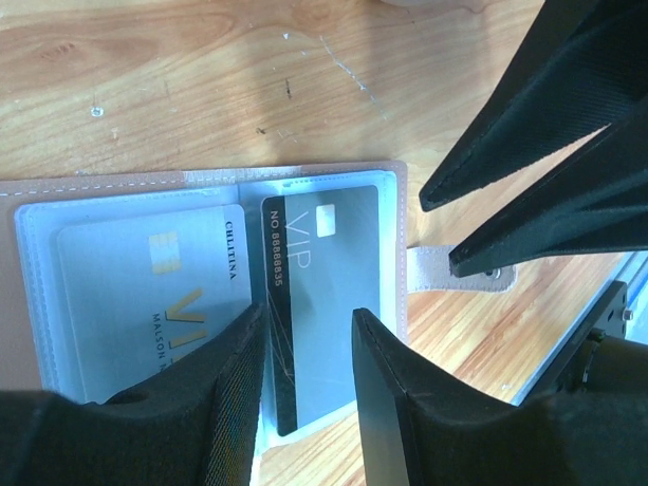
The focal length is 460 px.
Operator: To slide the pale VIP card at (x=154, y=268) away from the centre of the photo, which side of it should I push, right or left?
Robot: Right.
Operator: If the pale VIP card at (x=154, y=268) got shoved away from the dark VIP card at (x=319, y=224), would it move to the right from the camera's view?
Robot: No.
